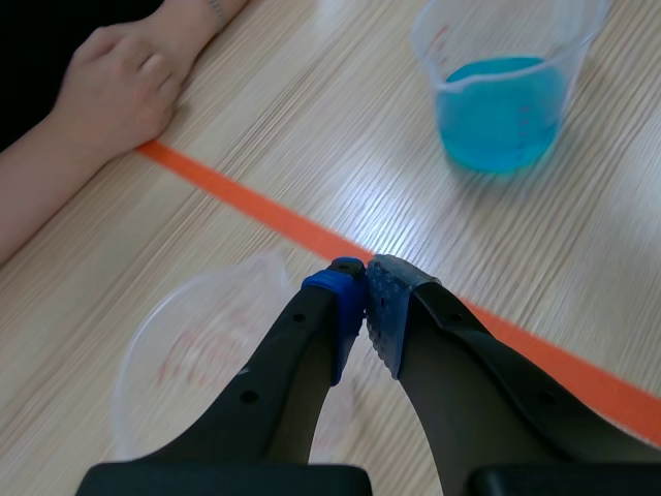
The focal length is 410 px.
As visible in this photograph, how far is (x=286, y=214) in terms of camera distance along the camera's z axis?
30.2cm

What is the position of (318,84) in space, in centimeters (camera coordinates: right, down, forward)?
(-1.3, -15.6, 36.5)

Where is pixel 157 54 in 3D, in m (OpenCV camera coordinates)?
(-0.167, -0.193, 0.383)

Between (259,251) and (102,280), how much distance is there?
14.2 centimetres

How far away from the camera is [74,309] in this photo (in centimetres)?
32.3

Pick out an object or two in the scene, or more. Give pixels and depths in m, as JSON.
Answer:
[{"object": "empty cup", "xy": [197, 342], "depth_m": 0.273}]

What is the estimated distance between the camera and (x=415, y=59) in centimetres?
34.2

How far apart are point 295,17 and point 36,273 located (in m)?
0.361

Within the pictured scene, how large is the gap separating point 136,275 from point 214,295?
0.080m

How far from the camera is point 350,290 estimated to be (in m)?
0.107

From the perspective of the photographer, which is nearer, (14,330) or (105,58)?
(14,330)

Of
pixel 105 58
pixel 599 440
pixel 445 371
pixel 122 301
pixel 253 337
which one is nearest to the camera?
pixel 599 440

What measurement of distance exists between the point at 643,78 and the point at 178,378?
1.198 ft

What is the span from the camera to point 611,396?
0.616 feet

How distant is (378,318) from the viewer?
111 millimetres

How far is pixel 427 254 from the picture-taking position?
25.2 centimetres

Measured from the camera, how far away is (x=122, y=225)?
1.164 ft

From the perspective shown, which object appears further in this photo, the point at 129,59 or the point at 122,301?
the point at 129,59
